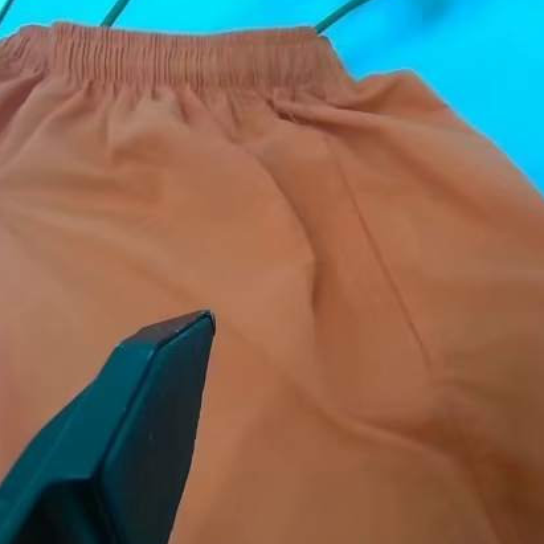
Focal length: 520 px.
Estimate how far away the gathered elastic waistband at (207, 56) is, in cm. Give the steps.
True size ≈ 16.7 cm
Edge pixels: (5, 52), (339, 59)
Size in pixels = √((339 - 5)² + (59 - 52)²) = 334 px
Depth = focal length · true size / size in pixels = 520 · 16.7 / 334 = 26.0 cm
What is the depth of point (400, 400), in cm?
16.6
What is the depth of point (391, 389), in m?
0.169
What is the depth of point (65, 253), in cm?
19.8
